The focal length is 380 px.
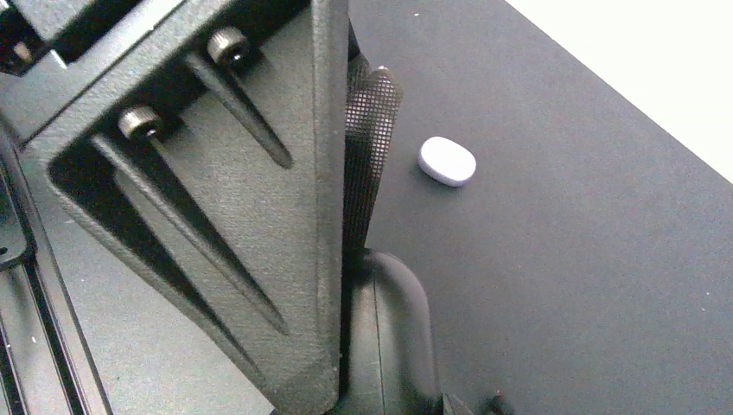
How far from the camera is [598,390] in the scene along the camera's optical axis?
1.053ft

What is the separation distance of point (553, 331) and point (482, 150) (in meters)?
0.212

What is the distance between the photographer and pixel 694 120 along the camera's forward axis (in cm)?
50.7

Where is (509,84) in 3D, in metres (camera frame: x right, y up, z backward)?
(0.205, 0.173, -0.518)

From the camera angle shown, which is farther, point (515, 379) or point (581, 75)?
point (581, 75)

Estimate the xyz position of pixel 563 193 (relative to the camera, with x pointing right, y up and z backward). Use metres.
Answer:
(0.233, 0.018, -0.431)

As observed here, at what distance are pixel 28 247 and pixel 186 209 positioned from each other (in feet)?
1.004

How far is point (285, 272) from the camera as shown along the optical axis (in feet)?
0.276

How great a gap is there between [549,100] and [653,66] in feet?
0.517

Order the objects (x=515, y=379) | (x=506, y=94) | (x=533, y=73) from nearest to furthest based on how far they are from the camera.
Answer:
(x=515, y=379) < (x=506, y=94) < (x=533, y=73)

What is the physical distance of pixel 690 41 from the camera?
47.7 centimetres

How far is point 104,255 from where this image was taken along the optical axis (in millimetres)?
303

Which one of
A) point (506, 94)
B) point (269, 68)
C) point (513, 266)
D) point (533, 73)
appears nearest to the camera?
point (269, 68)

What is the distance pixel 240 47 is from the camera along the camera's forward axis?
76mm

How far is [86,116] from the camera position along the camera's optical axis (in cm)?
7.5

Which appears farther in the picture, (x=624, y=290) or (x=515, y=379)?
(x=624, y=290)

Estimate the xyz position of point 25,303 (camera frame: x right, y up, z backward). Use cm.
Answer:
(-25.0, -7.1, -27.5)

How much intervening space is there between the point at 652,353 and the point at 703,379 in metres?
0.049

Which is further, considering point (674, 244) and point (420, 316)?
point (674, 244)

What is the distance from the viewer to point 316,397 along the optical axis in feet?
0.288

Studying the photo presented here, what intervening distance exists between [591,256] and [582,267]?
0.022 m

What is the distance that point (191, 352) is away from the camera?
0.279 meters
